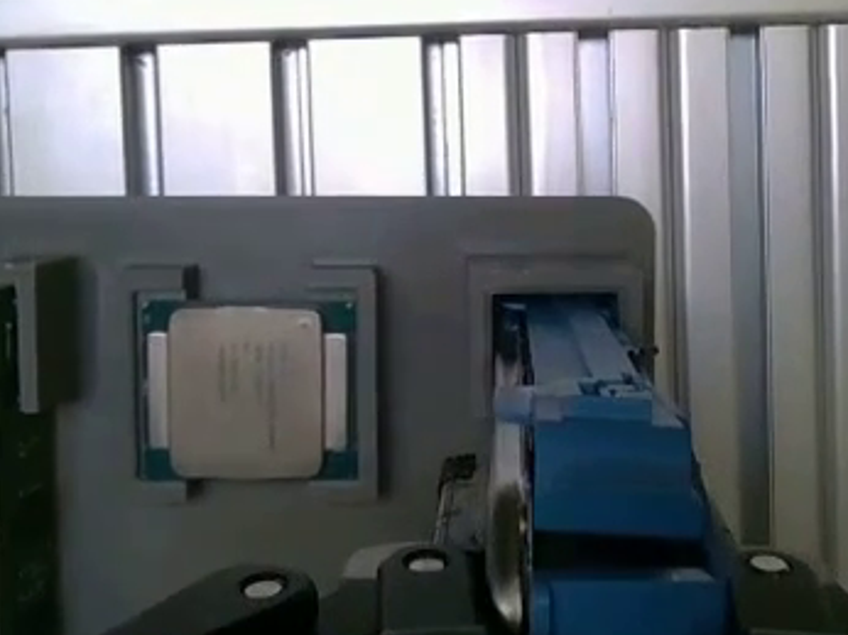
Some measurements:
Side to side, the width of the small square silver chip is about 4 centimeters.
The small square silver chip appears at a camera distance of 24 centimeters.
